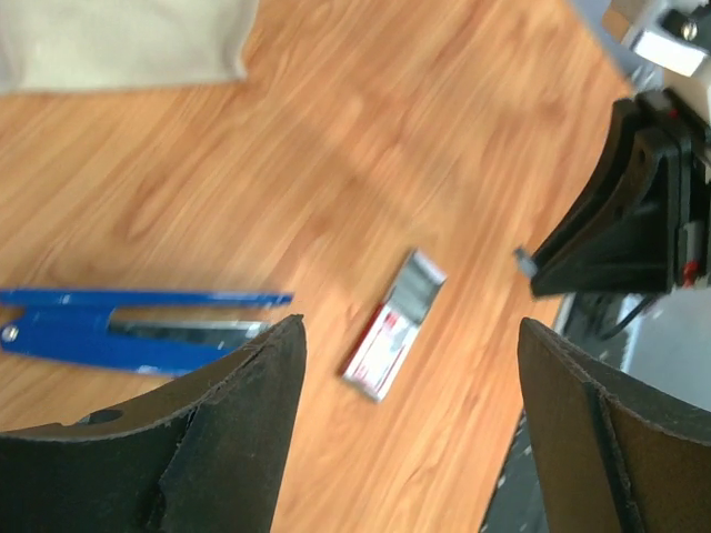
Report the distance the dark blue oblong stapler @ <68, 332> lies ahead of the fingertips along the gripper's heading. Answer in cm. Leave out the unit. 5.0
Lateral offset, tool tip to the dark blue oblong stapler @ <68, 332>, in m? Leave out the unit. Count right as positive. -0.180
